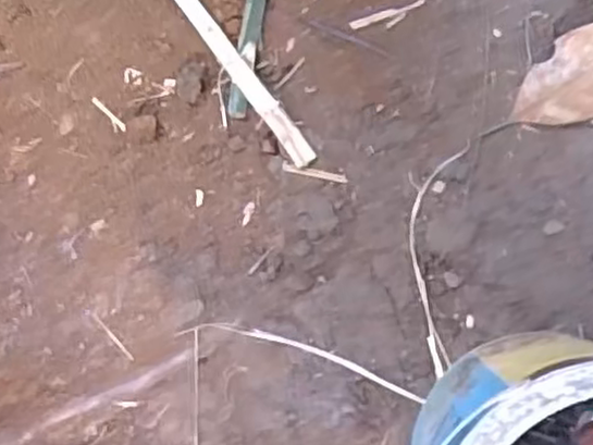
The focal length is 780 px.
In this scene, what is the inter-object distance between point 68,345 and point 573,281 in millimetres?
354

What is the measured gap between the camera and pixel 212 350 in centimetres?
54.6

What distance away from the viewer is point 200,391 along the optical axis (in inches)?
21.49

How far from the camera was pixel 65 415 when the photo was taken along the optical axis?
21.70 inches

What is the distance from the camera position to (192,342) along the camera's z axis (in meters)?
0.545

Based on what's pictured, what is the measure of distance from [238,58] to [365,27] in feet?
0.312

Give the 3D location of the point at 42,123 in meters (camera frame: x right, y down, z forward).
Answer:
(-0.185, -0.073, 0.569)

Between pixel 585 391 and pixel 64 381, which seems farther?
pixel 64 381

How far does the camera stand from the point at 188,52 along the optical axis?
564mm

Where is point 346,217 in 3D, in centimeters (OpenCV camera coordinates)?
(3.5, -0.4, 54.7)

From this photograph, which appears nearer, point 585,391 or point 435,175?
point 585,391

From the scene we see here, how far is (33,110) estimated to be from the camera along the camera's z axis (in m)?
0.568

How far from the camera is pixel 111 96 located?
0.568 m

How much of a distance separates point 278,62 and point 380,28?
3.10 inches

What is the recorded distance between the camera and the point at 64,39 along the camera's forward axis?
1.857ft

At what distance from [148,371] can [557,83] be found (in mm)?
350

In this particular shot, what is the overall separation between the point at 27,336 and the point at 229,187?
17.9 cm

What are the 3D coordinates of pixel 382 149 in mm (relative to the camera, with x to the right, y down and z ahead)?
(61, -52, 553)

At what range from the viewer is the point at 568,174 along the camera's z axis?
53.4 centimetres

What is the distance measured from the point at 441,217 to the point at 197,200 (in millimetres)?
173
